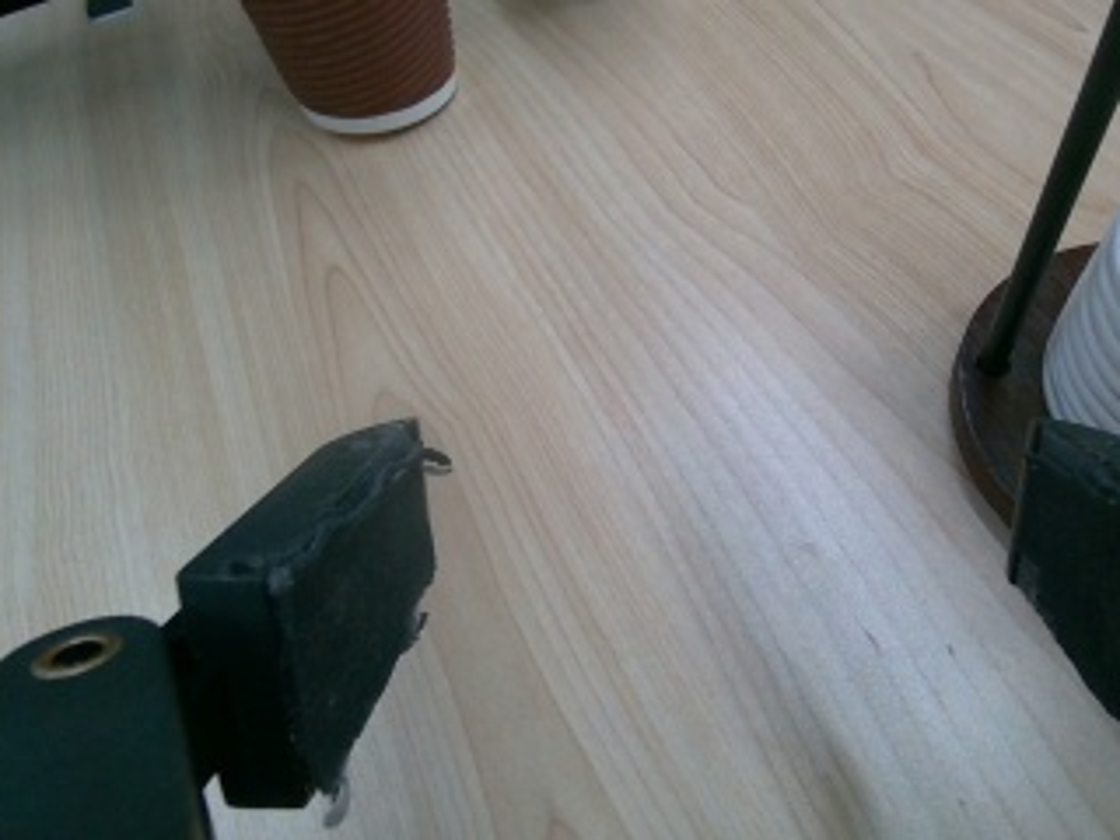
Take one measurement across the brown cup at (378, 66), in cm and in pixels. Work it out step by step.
True size ≈ 6.2 cm
Edge pixels: (274, 66), (453, 66)
Size in the image = 453 − 274 = 179 px
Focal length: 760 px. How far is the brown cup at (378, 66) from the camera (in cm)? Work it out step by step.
Distance from the camera = focal length × true size / size in the image = 760 × 6.2 / 179 = 26.3 cm
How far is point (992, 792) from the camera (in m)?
0.156
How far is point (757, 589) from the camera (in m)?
0.183
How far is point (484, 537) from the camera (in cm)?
19.8
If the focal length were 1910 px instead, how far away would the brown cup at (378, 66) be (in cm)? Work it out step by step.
Distance from the camera = focal length × true size / size in the image = 1910 × 6.2 / 179 = 66.2 cm
